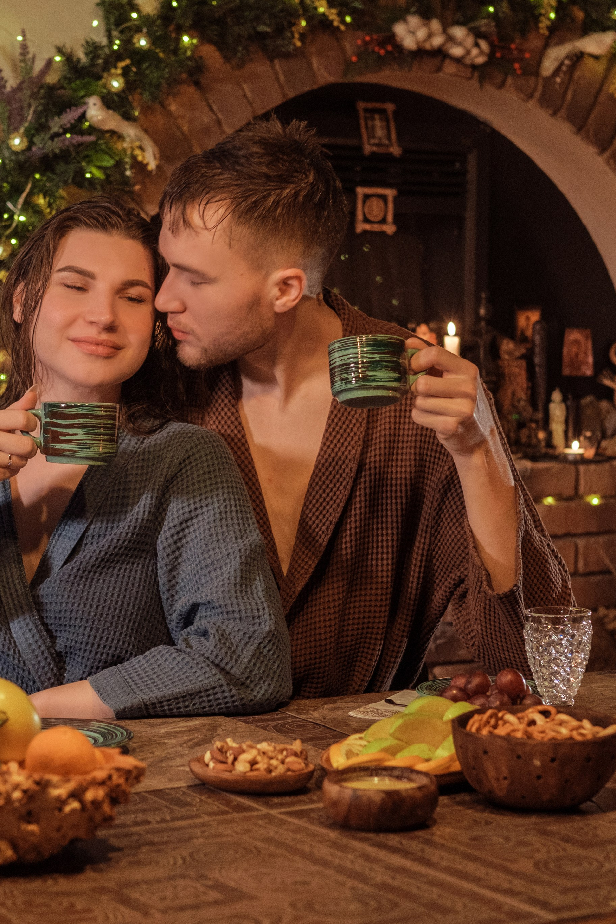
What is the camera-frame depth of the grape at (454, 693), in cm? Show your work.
Edge pixels: (442, 689), (467, 700)
Real size parallel to the image plane ≈ 2.7 cm
Size in pixels = √((467 - 442)² + (700 - 689)²) = 27 px
Focal length ≈ 1360 px
Distance = focal length × real size / size in pixels = 1360 × 2.7 / 27 = 136.0 cm
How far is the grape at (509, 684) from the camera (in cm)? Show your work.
Edge pixels: (499, 672), (524, 696)
Real size parallel to the image plane ≈ 3.5 cm
Size in pixels = √((524 - 499)² + (696 - 672)²) = 35 px
Distance = focal length × real size / size in pixels = 1360 × 3.5 / 35 = 136.0 cm
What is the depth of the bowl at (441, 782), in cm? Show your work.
Edge pixels: (319, 759), (463, 776)
Real size parallel to the image plane ≈ 11.7 cm
Size in pixels = √((463 - 319)² + (776 - 759)²) = 145 px
Distance = focal length × real size / size in pixels = 1360 × 11.7 / 145 = 109.7 cm
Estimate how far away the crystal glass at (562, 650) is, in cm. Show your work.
Edge pixels: (558, 607), (558, 705)
Real size parallel to the image plane ≈ 10.3 cm
Size in pixels = 705 - 607 = 98 px
Distance = focal length × real size / size in pixels = 1360 × 10.3 / 98 = 142.9 cm
